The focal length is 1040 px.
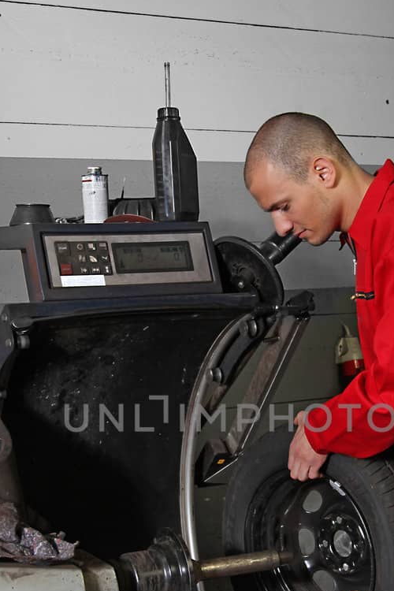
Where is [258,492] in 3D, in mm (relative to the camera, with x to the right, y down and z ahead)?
(129, 410, 2132)

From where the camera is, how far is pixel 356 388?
5.98 ft

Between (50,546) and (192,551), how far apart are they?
29 centimetres

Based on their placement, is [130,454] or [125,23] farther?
[125,23]

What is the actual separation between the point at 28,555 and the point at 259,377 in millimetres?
745

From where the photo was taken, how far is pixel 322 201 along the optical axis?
199 cm

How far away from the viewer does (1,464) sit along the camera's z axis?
179 centimetres

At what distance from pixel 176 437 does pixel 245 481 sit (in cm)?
23

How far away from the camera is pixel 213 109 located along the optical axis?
2.80m

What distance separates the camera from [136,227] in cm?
206

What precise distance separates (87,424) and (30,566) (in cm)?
53

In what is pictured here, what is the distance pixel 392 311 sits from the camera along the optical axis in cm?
176

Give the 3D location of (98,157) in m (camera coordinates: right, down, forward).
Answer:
(-0.24, -0.34, 2.63)

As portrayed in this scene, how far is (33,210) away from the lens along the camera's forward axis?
6.98 feet

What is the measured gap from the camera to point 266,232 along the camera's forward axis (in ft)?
9.55

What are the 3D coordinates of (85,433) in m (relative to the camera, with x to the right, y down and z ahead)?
(-0.24, 0.29, 2.17)

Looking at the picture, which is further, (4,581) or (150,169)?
(150,169)

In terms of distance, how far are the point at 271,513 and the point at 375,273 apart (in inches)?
23.8

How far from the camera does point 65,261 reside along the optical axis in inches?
76.9

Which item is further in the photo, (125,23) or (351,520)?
(125,23)

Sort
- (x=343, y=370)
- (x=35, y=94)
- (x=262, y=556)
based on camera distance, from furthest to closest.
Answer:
(x=343, y=370)
(x=35, y=94)
(x=262, y=556)

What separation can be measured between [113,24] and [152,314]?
0.96 metres

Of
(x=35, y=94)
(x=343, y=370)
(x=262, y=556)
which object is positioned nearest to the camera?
(x=262, y=556)
